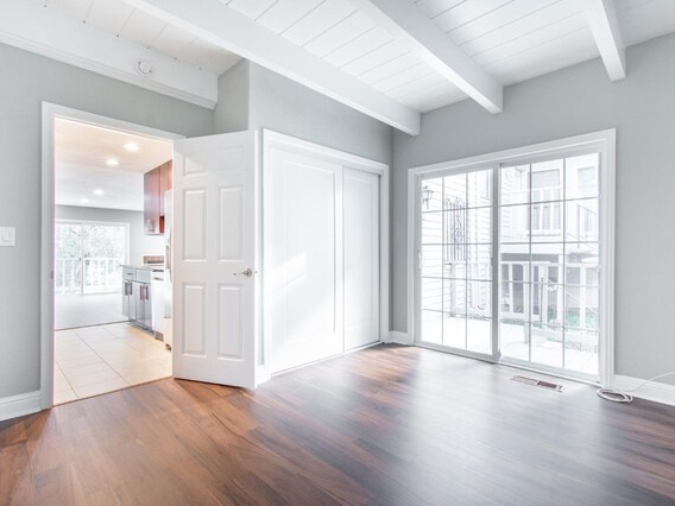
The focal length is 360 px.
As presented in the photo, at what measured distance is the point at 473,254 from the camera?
12.1 ft

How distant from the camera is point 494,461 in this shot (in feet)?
6.12

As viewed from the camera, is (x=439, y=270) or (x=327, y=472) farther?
(x=439, y=270)

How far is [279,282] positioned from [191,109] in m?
1.78

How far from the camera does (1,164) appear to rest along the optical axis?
2.45 m

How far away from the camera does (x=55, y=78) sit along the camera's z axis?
2.63 metres

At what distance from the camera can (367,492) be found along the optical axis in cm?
166

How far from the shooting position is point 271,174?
3.25 metres

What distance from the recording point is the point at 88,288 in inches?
387

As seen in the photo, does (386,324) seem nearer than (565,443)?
No

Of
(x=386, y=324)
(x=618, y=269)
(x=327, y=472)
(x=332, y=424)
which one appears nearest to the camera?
(x=327, y=472)

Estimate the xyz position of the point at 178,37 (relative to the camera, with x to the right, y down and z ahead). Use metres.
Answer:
(-1.22, -1.66, 2.78)

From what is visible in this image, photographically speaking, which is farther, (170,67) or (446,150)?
(446,150)

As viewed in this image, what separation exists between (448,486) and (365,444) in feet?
1.75

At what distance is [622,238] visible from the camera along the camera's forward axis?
8.91 ft

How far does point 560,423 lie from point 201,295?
285cm

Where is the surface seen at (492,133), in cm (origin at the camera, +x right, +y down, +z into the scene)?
(155, -119, 347)

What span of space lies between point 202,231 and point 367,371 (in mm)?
1960

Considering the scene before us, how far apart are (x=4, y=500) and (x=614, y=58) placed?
439cm

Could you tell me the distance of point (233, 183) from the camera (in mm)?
3000

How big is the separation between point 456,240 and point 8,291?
12.4ft

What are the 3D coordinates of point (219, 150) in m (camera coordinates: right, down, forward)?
(-1.00, -0.87, 3.05)

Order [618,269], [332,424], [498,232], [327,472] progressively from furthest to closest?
[498,232] > [618,269] > [332,424] > [327,472]
